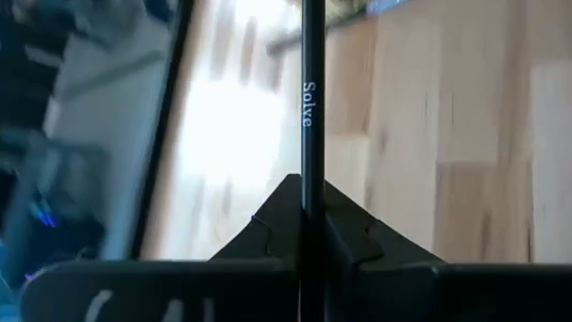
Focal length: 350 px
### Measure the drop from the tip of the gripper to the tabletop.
About 110 millimetres

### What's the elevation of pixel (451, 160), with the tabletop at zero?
About 0 millimetres

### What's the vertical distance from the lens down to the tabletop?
About 196 millimetres

